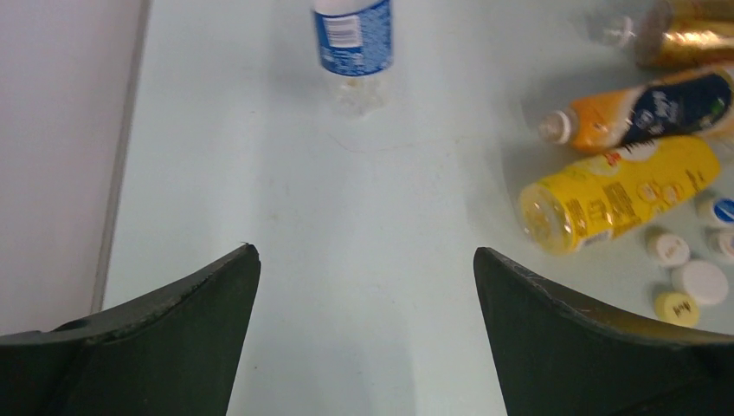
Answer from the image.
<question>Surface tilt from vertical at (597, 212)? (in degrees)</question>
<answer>Around 67 degrees.</answer>
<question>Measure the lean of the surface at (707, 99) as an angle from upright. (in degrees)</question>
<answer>Around 65 degrees.</answer>
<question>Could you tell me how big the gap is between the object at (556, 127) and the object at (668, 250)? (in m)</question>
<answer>Around 0.118 m.</answer>
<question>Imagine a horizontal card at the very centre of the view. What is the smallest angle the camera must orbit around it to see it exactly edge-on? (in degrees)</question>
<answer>Around 72 degrees.</answer>
